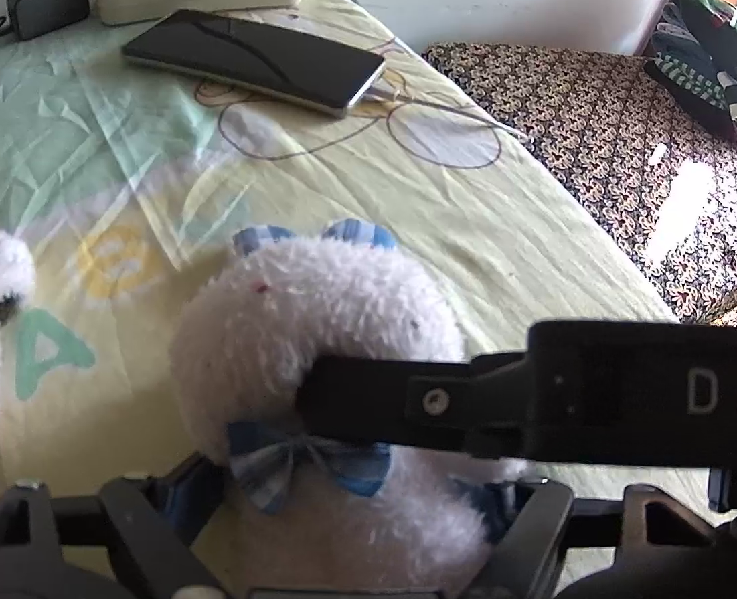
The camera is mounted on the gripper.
Q: Give the depth of the phone @ <258, 58> relative to the camera. No need to be exact.
A: 0.28 metres
Q: Am I right that pixel <600, 127> is closer to the camera than pixel <618, 190>, or not? (yes/no)
A: no
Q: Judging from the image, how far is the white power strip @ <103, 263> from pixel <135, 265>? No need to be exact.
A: I don't see a white power strip.
Q: How far off is pixel <360, 268> from pixel <495, 496>? No need to be exact.
A: 0.06 metres
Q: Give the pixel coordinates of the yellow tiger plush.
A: This photo doesn't show any yellow tiger plush.
